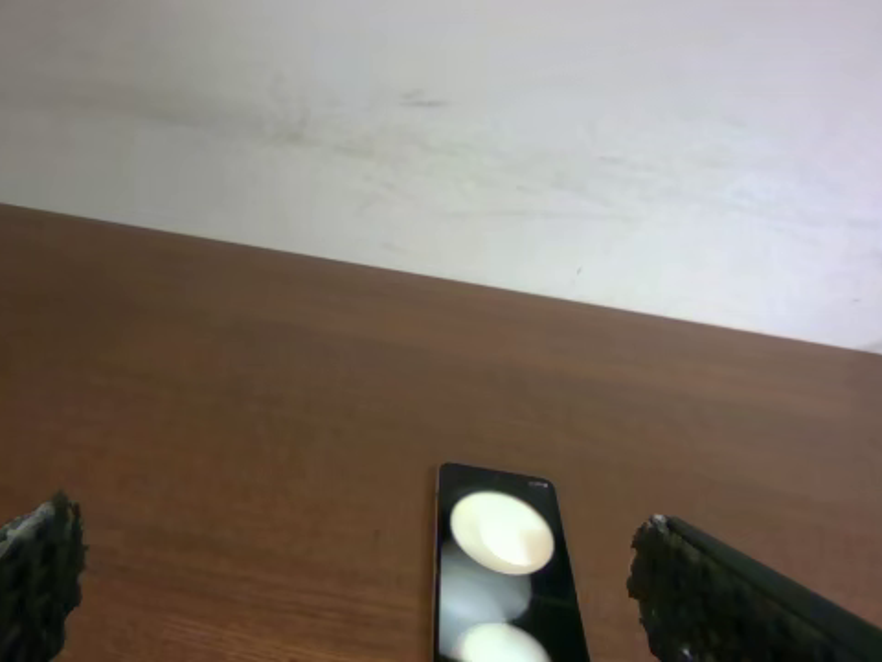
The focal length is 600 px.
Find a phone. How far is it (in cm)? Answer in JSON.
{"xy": [506, 596], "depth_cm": 28.7}
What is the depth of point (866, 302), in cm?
57.5
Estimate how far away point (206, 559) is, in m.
0.29
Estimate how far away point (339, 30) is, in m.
0.53
